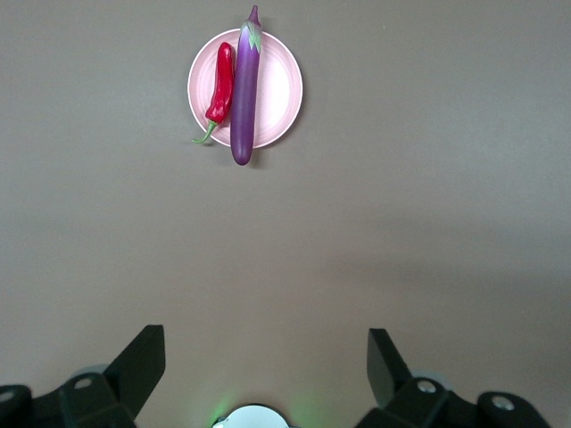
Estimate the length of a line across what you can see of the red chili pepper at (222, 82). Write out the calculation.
Real size ≈ 15.7 cm
Opposite edges: (207, 138), (232, 48)
Size in the image = √((232 - 207)² + (138 - 48)²) = 93 px
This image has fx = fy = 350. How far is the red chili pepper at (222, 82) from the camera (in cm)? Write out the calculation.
Distance = focal length × real size / size in the image = 350 × 15.7 / 93 = 59.1 cm
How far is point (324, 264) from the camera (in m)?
0.664
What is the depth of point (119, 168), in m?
0.651
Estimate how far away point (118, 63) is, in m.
0.617
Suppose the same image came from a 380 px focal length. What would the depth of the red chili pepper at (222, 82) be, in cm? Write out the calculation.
Distance = focal length × real size / size in the image = 380 × 15.7 / 93 = 64.2 cm
